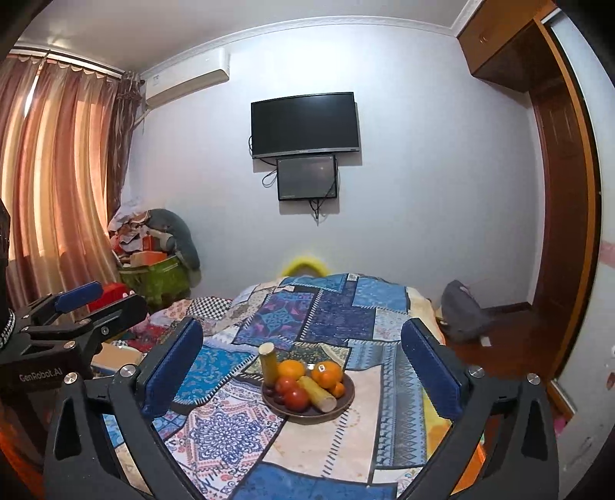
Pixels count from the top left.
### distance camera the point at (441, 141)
1.33 m.

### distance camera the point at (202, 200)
1.72 m.

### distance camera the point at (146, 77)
1.48 m.

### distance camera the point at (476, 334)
1.23 m.

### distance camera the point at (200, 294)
1.91 m.

